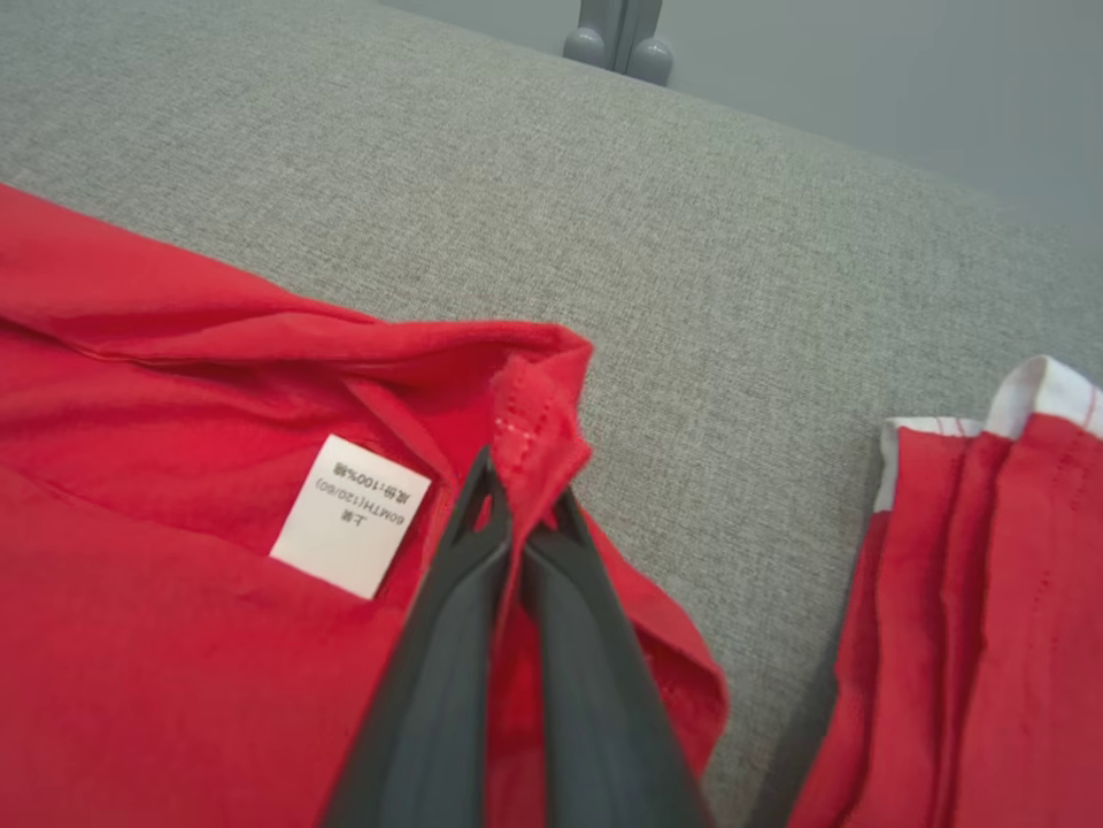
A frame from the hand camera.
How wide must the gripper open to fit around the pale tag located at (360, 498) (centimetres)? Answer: 2.5 centimetres
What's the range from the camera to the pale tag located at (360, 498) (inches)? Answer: 4.9 inches
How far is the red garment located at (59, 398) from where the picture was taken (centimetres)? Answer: 14.0 centimetres
